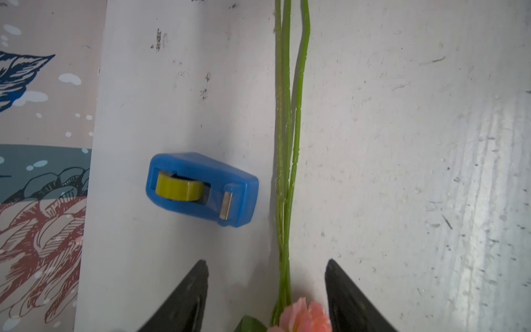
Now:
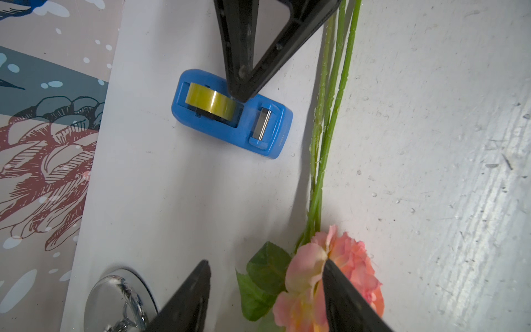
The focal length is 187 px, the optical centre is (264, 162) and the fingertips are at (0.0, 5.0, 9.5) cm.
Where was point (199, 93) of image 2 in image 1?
[167, 185]
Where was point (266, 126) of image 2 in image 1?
[230, 206]
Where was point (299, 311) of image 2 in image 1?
out of view
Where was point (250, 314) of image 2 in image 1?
out of view
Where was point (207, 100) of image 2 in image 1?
[174, 191]
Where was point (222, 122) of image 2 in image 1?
[193, 202]
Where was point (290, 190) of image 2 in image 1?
[264, 251]
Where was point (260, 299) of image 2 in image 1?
out of view
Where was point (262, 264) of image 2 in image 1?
out of view
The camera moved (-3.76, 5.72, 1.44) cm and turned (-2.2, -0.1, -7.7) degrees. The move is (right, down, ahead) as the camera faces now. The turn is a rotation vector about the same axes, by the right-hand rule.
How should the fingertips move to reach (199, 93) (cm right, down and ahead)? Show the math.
Same point in image 1: (167, 185)
Lens distortion: small, but non-square pixels can throw off triangulation
Estimated depth ≈ 16.4 cm
Right of the camera ≈ -5.7 cm
Down from the camera ≈ -5.7 cm
From the fingertips = (right, down, depth) - fingertips = (-5.7, -5.7, 16.4) - (0.0, 5.0, 9.5) = (-5.7, -10.7, 6.9) cm
Is that point where the fingertips would close? no
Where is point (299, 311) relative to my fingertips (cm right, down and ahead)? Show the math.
Same point in image 1: out of view, so can't triangulate
Estimated depth ≈ 10.9 cm
Right of the camera ≈ 2.1 cm
Down from the camera ≈ 8.2 cm
From the fingertips = (right, down, depth) - fingertips = (2.1, 8.2, 10.9) - (0.0, 5.0, 9.5) = (2.1, 3.2, 1.4) cm
Is that point where the fingertips would close? no
